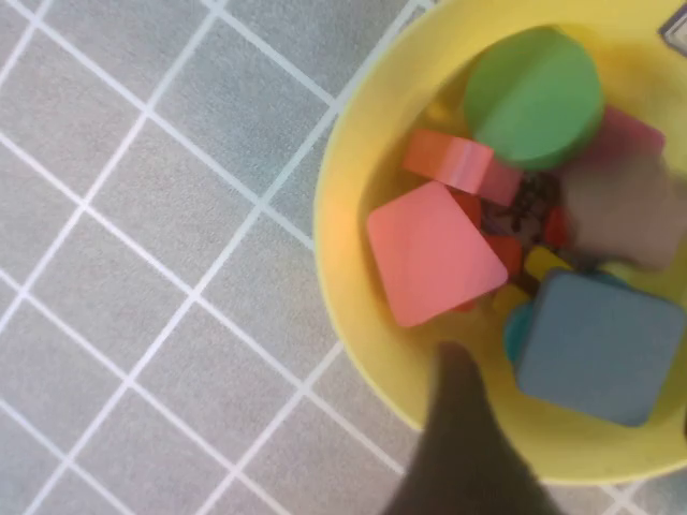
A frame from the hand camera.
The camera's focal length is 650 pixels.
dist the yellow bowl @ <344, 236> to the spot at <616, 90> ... 0.085 m
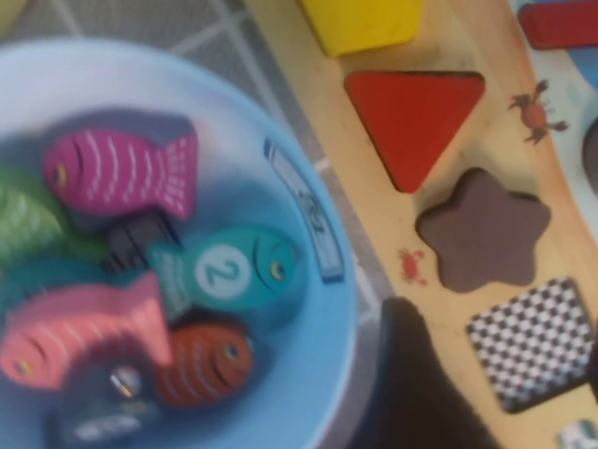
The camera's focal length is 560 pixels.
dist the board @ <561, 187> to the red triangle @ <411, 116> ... 0.047 m
